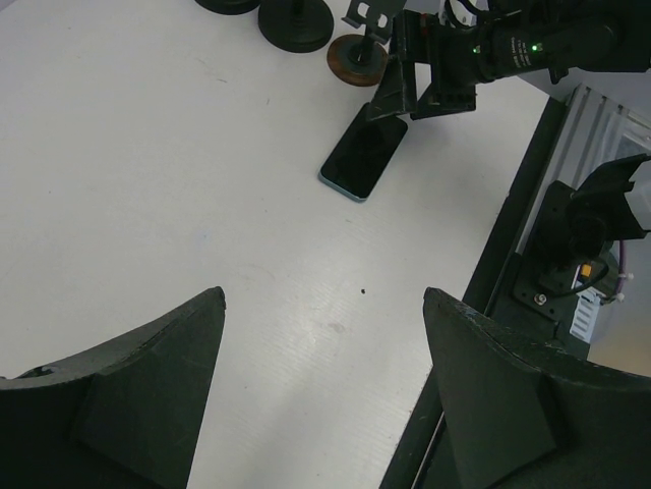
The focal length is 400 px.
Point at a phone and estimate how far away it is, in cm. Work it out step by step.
Location: (360, 157)
Edge pixels: (341, 138), (386, 165)
Span in the image = √((386 − 341)² + (165 − 138)²) = 52 px
Real span ≈ 7.0 cm
Depth = focal length × real span / span in the image = 400 × 7.0 / 52 = 53.8 cm
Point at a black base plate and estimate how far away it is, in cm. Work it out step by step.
Location: (303, 31)
Edge pixels: (259, 26), (333, 26)
Span in the image = 333 − 259 = 74 px
Real span ≈ 10.7 cm
Depth = focal length × real span / span in the image = 400 × 10.7 / 74 = 57.8 cm
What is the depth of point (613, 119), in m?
0.628
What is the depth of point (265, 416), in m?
0.407
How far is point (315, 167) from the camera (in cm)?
51.2
